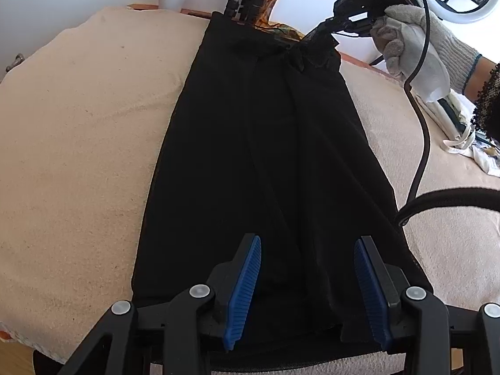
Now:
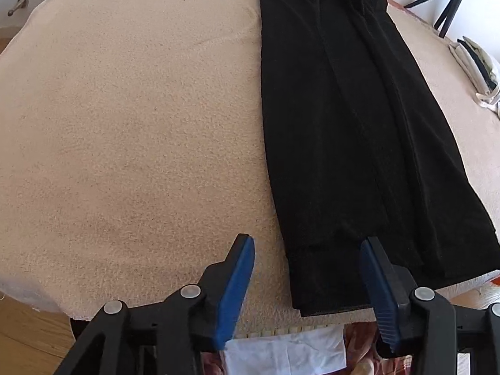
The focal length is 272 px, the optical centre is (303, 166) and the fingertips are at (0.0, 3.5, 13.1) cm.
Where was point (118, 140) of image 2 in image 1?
[32, 186]
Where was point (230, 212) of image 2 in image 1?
[95, 256]
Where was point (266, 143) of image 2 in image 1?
[147, 197]
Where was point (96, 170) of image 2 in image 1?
[13, 208]
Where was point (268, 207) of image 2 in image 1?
[128, 257]
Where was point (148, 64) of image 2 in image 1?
[70, 126]
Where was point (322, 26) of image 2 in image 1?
[246, 88]
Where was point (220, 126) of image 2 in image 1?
[107, 180]
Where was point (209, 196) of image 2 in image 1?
[82, 240]
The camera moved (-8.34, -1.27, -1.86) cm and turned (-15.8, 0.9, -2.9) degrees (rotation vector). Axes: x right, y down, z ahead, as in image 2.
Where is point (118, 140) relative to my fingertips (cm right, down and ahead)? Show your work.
In image 1: (32, 186)
Lens distortion: too large to triangulate
Estimated depth ~ 12.9 cm
Right of the camera ~ -10.6 cm
Down from the camera ~ -1.5 cm
Offset = (right, down, depth) - fingertips = (-10.6, -1.5, 12.9) - (0.0, 3.5, 13.1) = (-10.6, -5.0, -0.2) cm
Between the fingers? no
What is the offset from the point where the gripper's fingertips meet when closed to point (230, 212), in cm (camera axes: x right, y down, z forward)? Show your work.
In image 1: (95, 256)
Lens distortion: too large to triangulate
Estimated depth ~ 14.0 cm
Right of the camera = (x - centre x) * depth / focal length = (230 - 303) * 14.0 / 272 = -3.8 cm
Down from the camera = (y - centre y) * depth / focal length = (212 - 166) * 14.0 / 272 = 2.4 cm
Offset = (right, down, depth) - fingertips = (-3.8, 2.4, 14.0) - (0.0, 3.5, 13.1) = (-3.8, -1.1, 0.9) cm
Between the fingers? maybe
